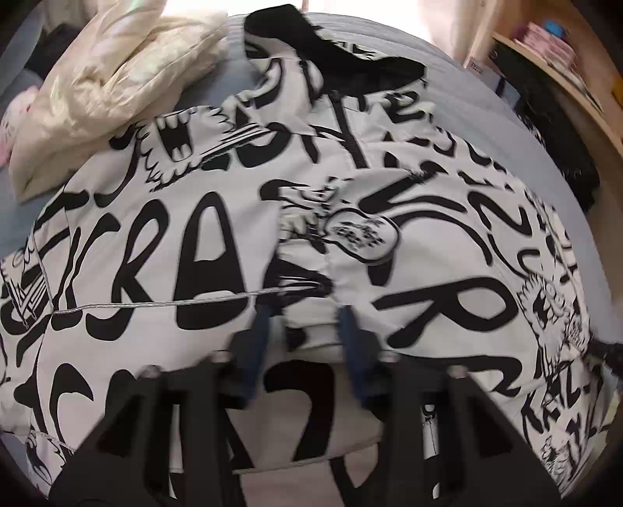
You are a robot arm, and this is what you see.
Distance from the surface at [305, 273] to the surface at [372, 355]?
Approximately 72 mm.
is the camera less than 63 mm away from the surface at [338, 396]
no
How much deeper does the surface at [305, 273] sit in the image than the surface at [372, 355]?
61 mm behind.
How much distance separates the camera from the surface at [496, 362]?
121 mm from the camera.
